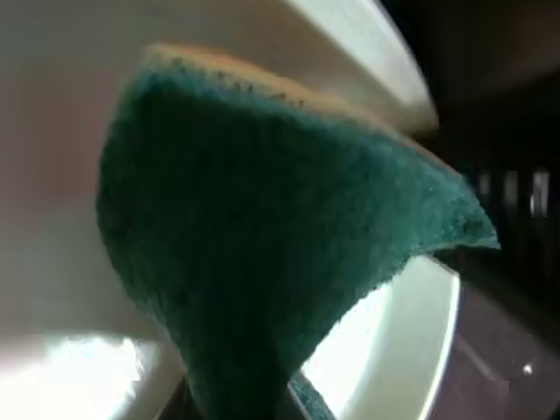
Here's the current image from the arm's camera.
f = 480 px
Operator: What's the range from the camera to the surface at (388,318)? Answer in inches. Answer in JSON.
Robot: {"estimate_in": 5.4}
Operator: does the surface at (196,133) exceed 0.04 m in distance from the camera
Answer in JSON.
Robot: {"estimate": true}
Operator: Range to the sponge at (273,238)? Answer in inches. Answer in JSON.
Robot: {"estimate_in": 3.0}
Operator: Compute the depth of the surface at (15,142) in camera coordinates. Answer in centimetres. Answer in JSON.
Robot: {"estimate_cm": 8.5}
